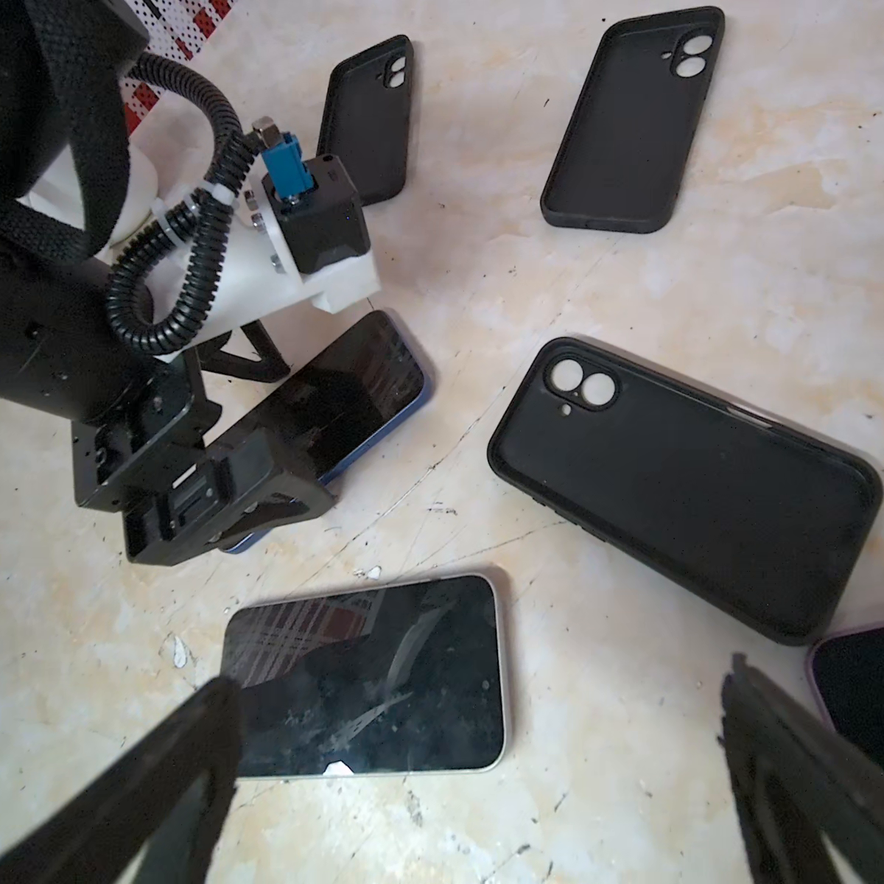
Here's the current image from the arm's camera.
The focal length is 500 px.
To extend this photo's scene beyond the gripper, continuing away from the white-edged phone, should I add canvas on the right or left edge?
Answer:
right
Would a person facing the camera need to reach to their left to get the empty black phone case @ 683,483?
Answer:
yes
